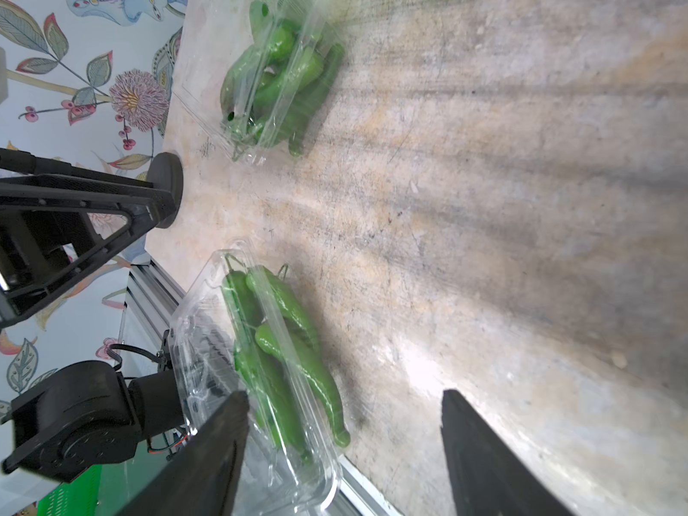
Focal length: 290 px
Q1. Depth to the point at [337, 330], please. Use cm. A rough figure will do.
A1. 23 centimeters.

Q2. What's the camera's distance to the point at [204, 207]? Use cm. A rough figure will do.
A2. 38 centimeters.

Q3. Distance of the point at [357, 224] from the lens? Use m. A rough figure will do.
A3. 0.23 meters.

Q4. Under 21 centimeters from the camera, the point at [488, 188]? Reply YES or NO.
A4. YES.

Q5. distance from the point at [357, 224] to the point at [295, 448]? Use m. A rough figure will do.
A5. 0.15 meters.

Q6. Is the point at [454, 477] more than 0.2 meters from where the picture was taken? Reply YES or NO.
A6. NO.

